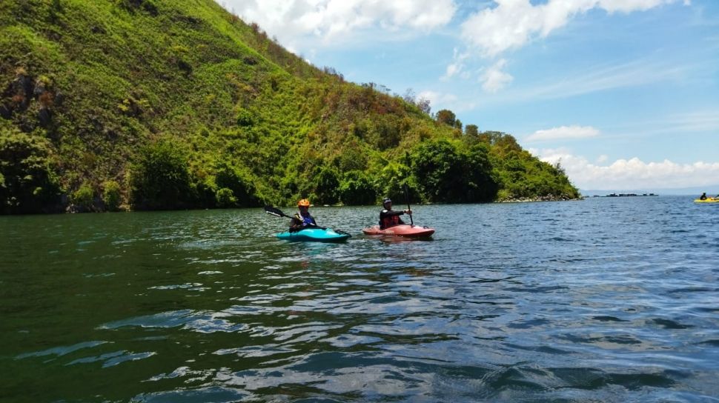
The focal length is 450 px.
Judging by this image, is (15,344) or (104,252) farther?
(104,252)

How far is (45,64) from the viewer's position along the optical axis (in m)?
74.6

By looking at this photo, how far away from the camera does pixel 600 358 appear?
18.2 feet

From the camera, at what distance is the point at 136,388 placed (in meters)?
4.89

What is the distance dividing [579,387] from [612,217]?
3303cm

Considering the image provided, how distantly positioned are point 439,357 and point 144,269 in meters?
10.5

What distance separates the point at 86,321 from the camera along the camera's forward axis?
7637 mm

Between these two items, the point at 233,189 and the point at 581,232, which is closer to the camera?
the point at 581,232

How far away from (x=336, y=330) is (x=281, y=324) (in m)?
1.01

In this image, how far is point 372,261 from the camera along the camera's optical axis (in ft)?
47.1

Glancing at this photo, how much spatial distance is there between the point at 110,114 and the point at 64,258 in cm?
7259

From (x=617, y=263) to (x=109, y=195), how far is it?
68281mm

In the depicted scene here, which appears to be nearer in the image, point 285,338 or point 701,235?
point 285,338

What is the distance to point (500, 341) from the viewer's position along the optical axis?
6.31 m

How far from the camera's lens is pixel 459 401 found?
4.47 metres

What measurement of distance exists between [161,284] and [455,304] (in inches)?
282

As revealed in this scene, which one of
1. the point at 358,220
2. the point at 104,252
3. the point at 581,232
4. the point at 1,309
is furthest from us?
the point at 358,220

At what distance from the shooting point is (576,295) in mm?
9039

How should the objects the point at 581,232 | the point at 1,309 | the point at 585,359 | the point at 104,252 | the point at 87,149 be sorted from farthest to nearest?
the point at 87,149 > the point at 581,232 > the point at 104,252 > the point at 1,309 > the point at 585,359

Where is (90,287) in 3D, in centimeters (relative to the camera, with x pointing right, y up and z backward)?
(-628, -201, -1042)

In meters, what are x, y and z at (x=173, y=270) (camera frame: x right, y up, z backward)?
(-5.38, -2.00, -12.89)

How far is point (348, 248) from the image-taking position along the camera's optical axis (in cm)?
1761

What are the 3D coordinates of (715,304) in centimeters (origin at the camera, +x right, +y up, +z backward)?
(655, -189, -822)
